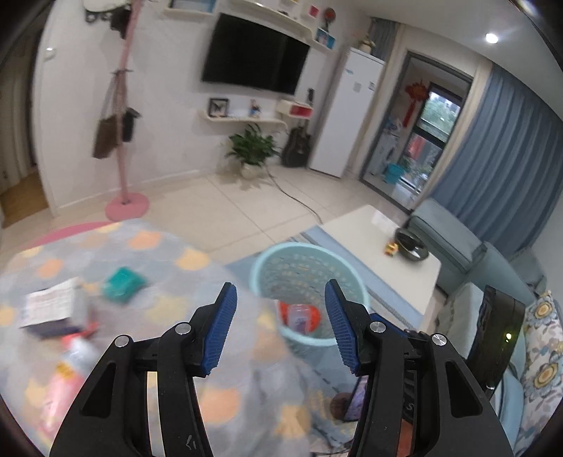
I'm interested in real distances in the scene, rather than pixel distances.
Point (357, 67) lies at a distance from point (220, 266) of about 102.8 inches.
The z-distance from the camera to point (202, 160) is 71.8 inches.
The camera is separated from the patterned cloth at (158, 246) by 11.9 inches.
